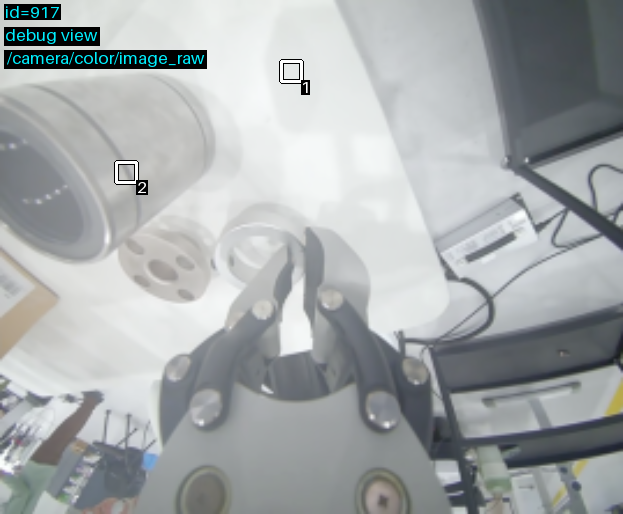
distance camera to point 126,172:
6.3 cm
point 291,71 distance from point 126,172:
7.1 cm
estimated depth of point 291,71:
8.9 cm
